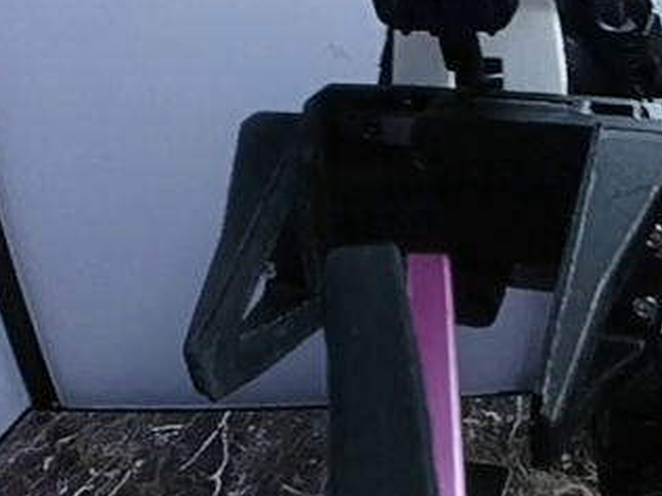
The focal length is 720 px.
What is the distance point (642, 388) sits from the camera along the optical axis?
21.38 inches

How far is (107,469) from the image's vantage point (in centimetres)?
76.5

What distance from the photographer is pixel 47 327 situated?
961 mm

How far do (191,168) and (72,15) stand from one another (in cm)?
23.5

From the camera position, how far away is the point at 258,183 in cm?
19.1

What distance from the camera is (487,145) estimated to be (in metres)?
0.189

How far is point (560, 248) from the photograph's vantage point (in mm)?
201

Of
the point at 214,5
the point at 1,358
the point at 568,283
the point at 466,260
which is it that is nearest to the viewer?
the point at 568,283

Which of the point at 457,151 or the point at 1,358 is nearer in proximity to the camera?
the point at 457,151

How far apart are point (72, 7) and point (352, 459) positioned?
83.4cm

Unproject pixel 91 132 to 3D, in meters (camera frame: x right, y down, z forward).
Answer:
(-0.293, -0.137, 0.836)

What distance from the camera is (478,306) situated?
0.215 metres

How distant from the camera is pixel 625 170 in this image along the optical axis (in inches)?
6.25

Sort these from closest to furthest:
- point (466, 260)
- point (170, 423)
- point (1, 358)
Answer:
1. point (466, 260)
2. point (170, 423)
3. point (1, 358)

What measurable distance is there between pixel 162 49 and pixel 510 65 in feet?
2.054

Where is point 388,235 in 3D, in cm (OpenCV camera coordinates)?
(1.8, -0.4, 22.5)

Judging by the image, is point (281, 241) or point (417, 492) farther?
point (281, 241)

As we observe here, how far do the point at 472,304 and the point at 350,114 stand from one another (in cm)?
6.8

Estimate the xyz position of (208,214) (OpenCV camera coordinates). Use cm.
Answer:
(-14.5, -3.9, 84.6)

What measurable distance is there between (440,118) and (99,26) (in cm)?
70.1

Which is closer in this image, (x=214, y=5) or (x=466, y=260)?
(x=466, y=260)

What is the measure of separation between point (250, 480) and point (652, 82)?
1.880ft

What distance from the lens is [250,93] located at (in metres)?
0.780
